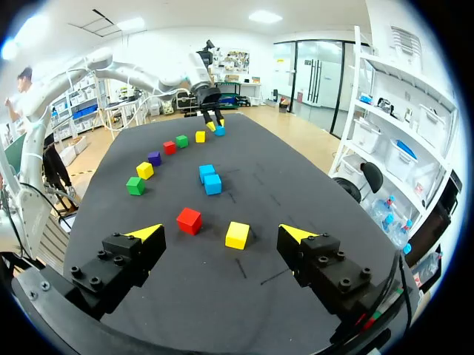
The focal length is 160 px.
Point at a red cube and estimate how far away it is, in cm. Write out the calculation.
Pixel: (189, 221)
Edge pixels: (179, 215), (200, 226)
Span in pixels = √((200 - 179)² + (226 - 215)²) = 24 px
True span ≈ 3.8 cm
Depth = focal length · true span / span in pixels = 160 · 3.8 / 24 = 25.3 cm
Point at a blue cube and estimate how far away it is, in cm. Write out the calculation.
Pixel: (212, 185)
Edge pixels: (212, 174), (212, 194)
Span in pixels = 194 - 174 = 20 px
True span ≈ 4.0 cm
Depth = focal length · true span / span in pixels = 160 · 4.0 / 20 = 32.0 cm
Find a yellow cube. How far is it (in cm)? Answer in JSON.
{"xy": [238, 233], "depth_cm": 21.7}
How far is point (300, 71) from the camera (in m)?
3.27
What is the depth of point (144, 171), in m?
0.34
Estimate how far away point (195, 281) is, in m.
0.18
